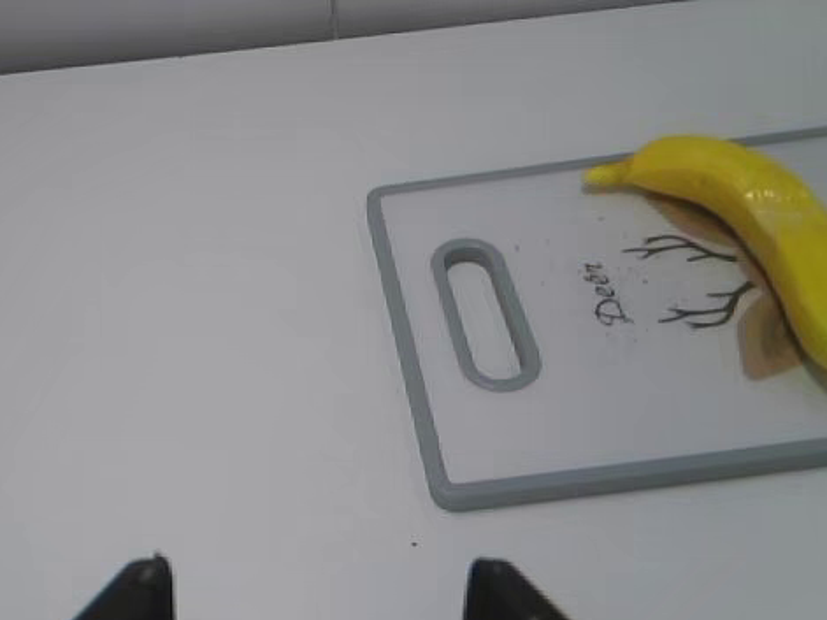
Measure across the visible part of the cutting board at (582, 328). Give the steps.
Actual span ≈ 19.0 cm
Endpoints: (400, 354), (774, 302)
Span in the image = √((774 − 400)² + (354 − 302)²) = 378 px
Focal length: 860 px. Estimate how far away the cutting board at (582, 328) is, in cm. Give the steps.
Distance = focal length × actual span ÷ span in the image = 860 × 19.0 ÷ 378 = 43.2 cm
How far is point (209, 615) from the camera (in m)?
0.367
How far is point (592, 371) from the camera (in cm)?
42.3
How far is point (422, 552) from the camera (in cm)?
37.7
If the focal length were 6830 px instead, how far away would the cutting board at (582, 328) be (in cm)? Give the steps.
Distance = focal length × actual span ÷ span in the image = 6830 × 19.0 ÷ 378 = 343.3 cm
